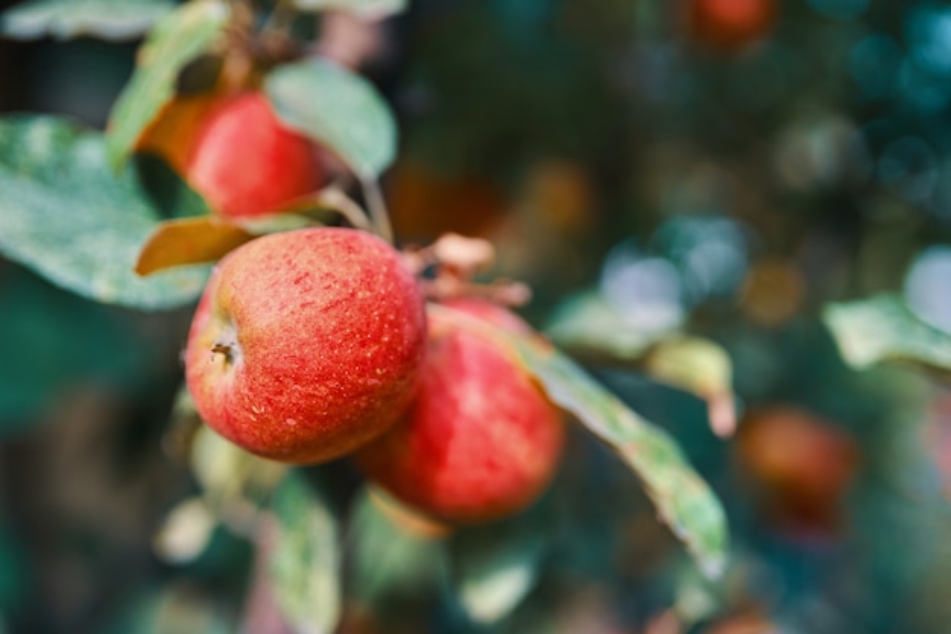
Input: Camera-to-small unripe apple at pixel column 307, row 344 range? Spell it out.
Output: Thirty centimetres.
Input: The blurred red apple in background at pixel column 796, row 465 is how far from the camera? Spell it out.
Output: Sixty-three centimetres.
Input: How distant is the blurred red apple in background at pixel column 796, row 465 from the small unripe apple at pixel column 307, row 344? Spell it out.
Output: Thirty-seven centimetres.
Input: Could you estimate how far the apple stem at pixel column 377, row 209 is from the camera? Spell it out.
Output: Thirty-eight centimetres.
Input: Between the spot at column 120, row 455 and the wet green leaf at pixel column 626, row 441, which is at greater depth?
Output: The spot at column 120, row 455.
Input: Tell me how far into the scene the second red apple at pixel column 470, row 426 sits, measured from the camera. Spell it out.
Output: Thirty-seven centimetres.
